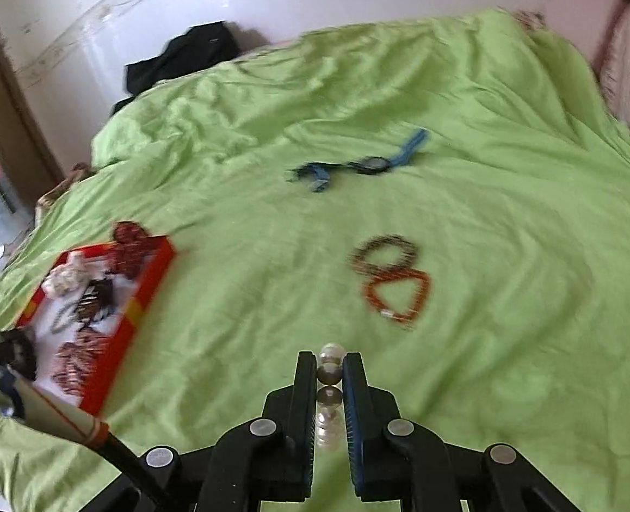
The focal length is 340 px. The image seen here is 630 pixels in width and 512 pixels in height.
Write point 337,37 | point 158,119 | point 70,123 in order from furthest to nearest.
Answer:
1. point 70,123
2. point 158,119
3. point 337,37

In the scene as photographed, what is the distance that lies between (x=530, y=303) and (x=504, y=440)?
12.3cm

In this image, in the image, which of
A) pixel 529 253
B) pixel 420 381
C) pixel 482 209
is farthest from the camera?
pixel 482 209

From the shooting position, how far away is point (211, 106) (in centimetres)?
58.8

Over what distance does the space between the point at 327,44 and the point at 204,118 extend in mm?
276

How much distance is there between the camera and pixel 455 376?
0.713ft

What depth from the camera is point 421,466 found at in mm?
57

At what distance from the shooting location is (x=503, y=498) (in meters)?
0.04

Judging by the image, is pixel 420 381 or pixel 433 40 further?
pixel 433 40

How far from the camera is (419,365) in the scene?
0.23m

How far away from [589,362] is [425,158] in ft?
1.14

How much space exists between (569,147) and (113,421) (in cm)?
61.0

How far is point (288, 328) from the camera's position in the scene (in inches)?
11.70

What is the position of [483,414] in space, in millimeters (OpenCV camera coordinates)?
(115, 108, 189)

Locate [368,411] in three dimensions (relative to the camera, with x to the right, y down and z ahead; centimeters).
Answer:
(1.4, 4.1, 8.0)

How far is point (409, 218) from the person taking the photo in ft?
1.21

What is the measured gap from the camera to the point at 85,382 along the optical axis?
254 millimetres

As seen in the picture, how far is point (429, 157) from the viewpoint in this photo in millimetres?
446

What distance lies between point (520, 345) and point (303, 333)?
0.18 metres

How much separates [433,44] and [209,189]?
0.46 m

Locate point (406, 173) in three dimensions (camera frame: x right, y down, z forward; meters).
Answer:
(0.124, -0.115, 0.437)

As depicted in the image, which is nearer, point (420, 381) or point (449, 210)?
point (420, 381)
